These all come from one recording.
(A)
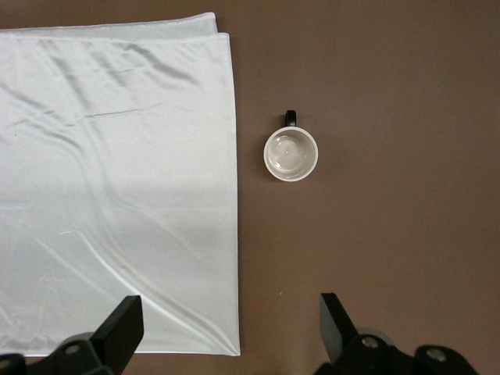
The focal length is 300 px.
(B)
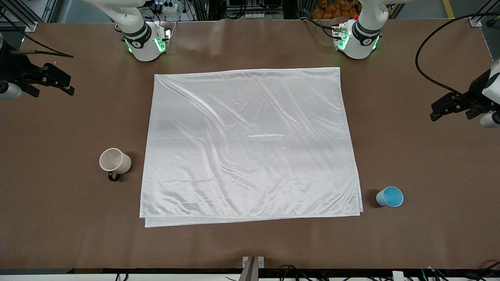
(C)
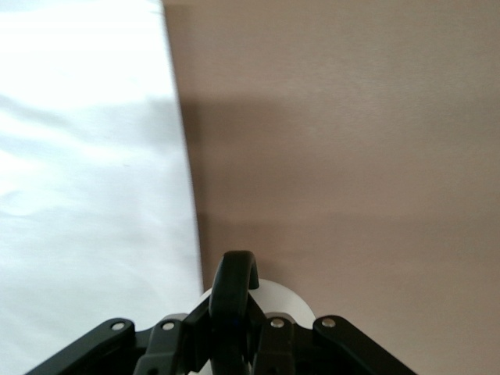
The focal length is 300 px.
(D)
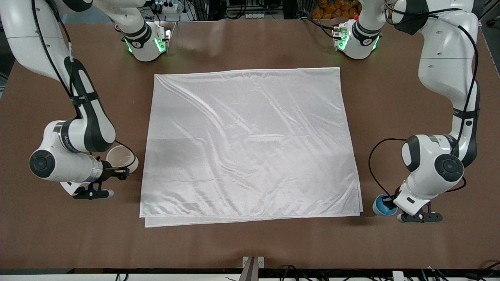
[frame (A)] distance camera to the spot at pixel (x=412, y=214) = 619 millimeters
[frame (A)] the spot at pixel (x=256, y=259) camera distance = 647 millimeters
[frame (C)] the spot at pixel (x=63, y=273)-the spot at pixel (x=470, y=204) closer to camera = the spot at pixel (x=470, y=204)
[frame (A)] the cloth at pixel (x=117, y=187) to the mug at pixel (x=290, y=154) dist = 368 millimeters
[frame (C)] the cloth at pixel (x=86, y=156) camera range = 225 millimeters
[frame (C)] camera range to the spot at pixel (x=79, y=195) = 234 millimeters
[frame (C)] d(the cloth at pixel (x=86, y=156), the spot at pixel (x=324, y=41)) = 188 millimeters
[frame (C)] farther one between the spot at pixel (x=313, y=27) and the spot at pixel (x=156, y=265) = the spot at pixel (x=156, y=265)
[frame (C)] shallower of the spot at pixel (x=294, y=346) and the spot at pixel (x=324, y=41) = the spot at pixel (x=294, y=346)
